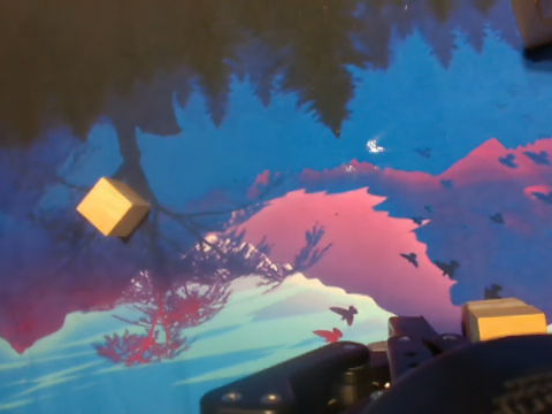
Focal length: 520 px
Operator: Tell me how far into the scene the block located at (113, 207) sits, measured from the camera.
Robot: 36.5 cm
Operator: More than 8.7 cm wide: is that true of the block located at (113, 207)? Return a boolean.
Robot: false
